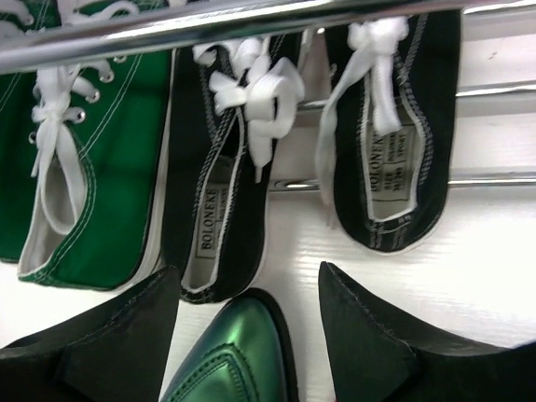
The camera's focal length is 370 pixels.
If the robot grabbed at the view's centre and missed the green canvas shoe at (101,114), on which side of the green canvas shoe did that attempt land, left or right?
right
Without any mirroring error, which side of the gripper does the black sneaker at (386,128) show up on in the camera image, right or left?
right
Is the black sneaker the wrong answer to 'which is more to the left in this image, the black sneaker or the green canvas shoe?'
yes
